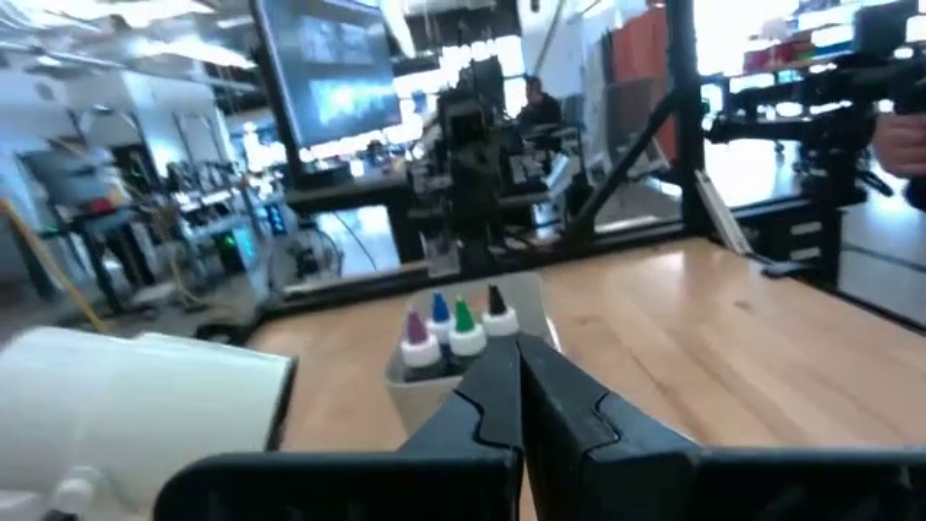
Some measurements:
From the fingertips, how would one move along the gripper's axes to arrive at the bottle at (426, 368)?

Left 4.1 cm; down 13.3 cm; forward 20.3 cm

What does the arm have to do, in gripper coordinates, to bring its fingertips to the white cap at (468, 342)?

Left 1.0 cm; down 11.6 cm; forward 21.1 cm

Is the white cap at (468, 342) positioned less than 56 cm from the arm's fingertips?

Yes

